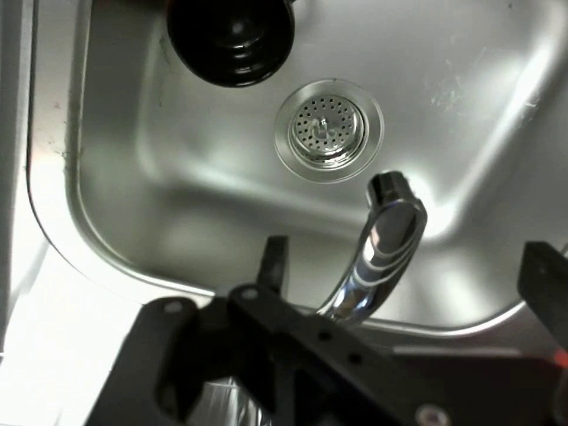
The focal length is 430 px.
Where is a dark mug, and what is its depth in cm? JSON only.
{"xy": [231, 34], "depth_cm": 32.0}
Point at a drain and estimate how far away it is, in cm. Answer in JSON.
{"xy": [328, 129], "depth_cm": 48.4}
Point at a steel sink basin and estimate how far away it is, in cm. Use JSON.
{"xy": [520, 89], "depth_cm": 47.4}
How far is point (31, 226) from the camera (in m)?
0.327
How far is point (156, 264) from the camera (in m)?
0.363
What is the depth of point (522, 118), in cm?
48.5
